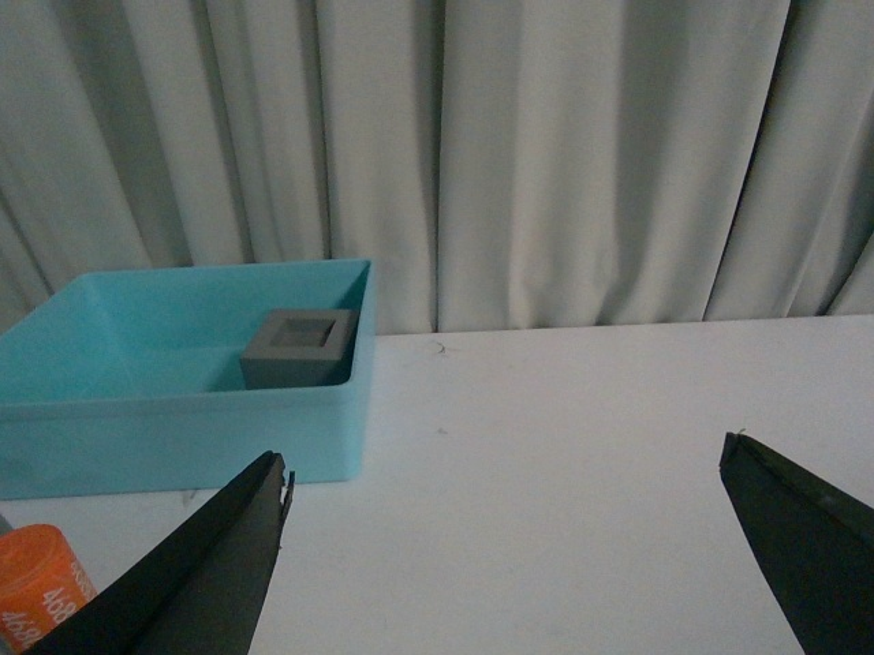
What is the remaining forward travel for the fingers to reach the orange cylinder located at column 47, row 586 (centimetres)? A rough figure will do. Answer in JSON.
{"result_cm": 11}
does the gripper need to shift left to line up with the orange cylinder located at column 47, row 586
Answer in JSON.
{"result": true}
